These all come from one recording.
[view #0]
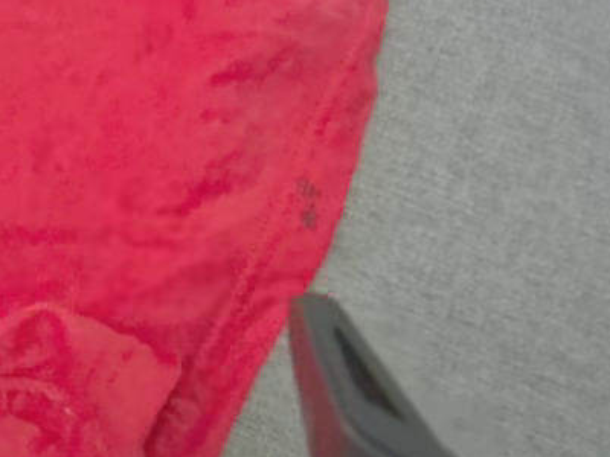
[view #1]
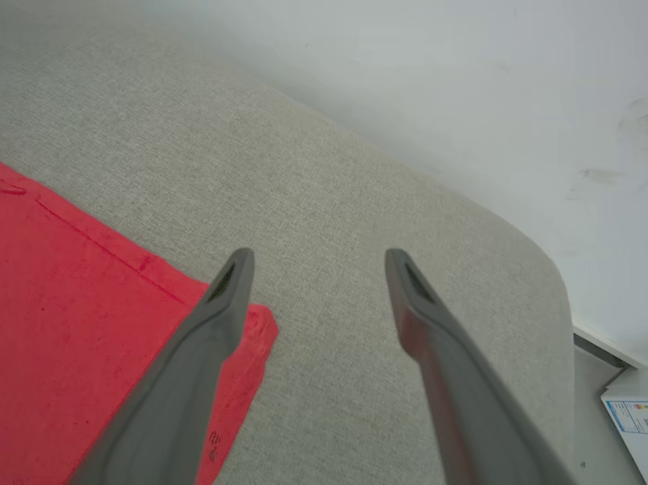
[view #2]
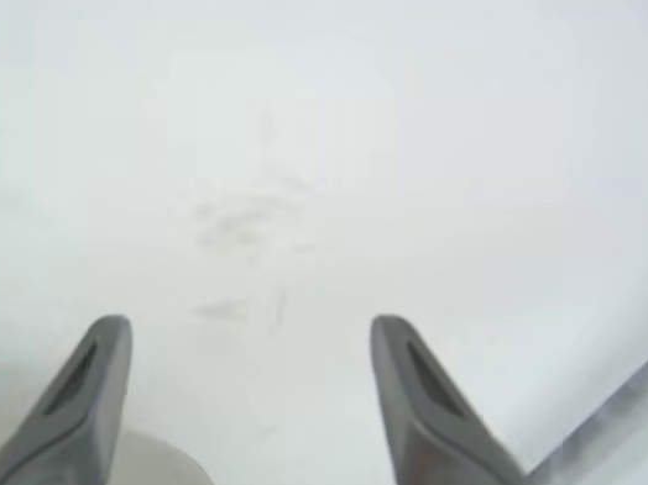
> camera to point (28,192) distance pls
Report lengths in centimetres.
46.0
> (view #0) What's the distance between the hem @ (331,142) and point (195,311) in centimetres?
6.2
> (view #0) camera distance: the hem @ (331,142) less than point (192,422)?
No
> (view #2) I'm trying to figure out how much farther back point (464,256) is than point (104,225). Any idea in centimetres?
13.6
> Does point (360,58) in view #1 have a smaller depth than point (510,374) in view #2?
Yes
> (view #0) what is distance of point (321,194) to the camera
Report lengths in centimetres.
21.0
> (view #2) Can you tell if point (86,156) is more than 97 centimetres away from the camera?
No
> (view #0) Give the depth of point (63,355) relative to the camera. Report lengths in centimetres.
17.6
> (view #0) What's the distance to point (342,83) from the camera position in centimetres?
22.1
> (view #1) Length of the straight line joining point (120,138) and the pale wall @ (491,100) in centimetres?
42.4
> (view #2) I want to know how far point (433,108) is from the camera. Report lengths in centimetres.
52.2
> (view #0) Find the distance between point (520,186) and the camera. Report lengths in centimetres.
23.3
